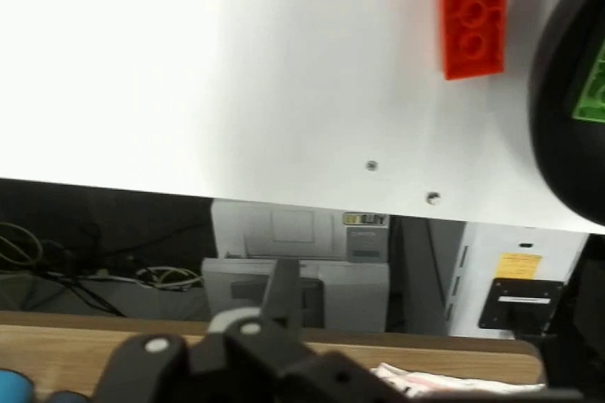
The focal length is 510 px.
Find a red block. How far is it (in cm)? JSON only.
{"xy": [484, 48], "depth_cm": 27.3}
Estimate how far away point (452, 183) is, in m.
0.36
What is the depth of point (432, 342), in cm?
62.5
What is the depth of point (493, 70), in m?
0.28
